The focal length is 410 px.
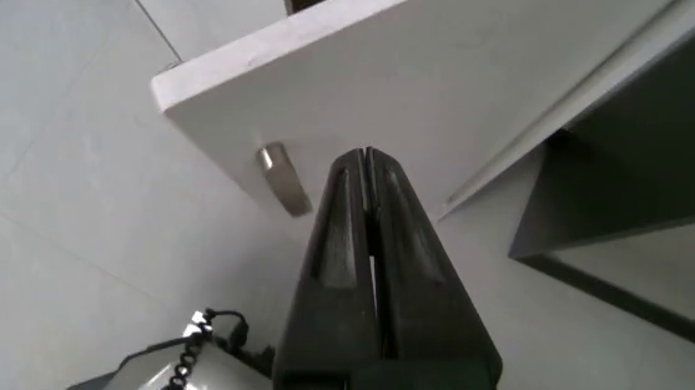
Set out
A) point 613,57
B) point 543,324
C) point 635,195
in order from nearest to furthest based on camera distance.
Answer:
1. point 613,57
2. point 635,195
3. point 543,324

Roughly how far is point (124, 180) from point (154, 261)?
23.2cm

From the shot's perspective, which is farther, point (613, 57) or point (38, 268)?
point (38, 268)

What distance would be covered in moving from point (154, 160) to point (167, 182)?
7.5cm

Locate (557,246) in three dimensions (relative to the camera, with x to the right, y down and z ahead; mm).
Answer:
(378, 92, 754)

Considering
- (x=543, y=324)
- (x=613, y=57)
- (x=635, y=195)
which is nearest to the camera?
(x=613, y=57)

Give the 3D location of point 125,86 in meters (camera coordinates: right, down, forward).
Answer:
(-0.612, -0.300, 1.108)

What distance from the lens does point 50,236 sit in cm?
103.4

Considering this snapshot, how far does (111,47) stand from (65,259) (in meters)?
0.592

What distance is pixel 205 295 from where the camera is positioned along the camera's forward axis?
0.997m

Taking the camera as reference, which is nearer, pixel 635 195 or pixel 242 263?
pixel 635 195

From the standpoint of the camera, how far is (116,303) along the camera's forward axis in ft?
3.269

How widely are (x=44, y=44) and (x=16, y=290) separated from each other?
0.688 meters

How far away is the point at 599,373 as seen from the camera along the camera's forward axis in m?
0.946

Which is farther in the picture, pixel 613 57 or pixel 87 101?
pixel 87 101

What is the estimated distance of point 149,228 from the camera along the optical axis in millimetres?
1032

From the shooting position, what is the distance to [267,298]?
39.11 inches

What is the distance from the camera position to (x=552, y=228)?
2.621 feet

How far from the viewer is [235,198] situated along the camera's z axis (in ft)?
3.408

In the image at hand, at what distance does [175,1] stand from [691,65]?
2.366ft

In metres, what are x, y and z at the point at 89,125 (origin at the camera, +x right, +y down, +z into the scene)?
(-0.700, -0.190, 1.089)

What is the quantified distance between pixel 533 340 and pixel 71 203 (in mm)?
1188

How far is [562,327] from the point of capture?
968mm
